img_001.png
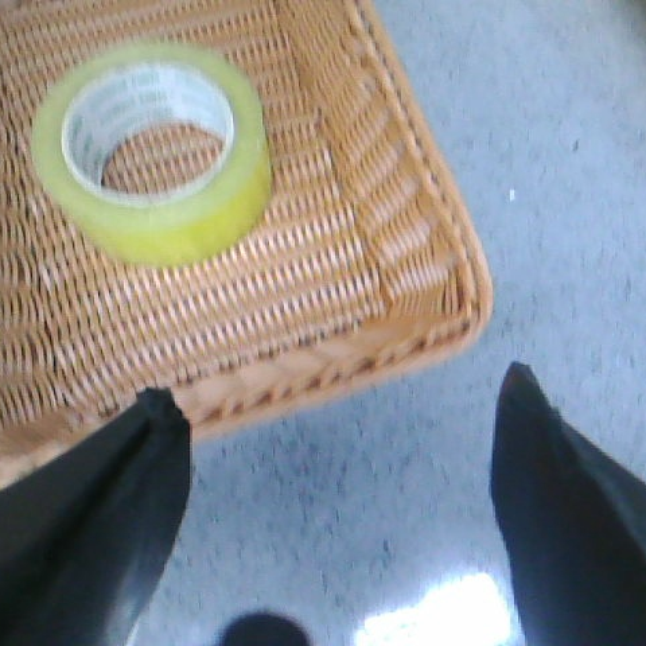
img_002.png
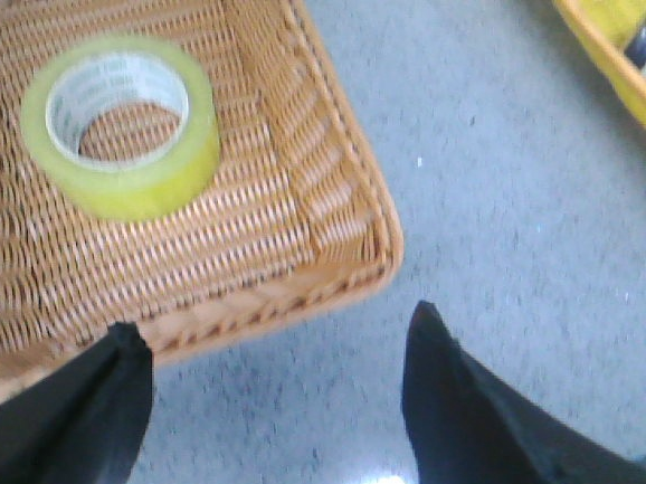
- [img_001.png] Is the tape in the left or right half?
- left
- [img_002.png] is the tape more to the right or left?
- left
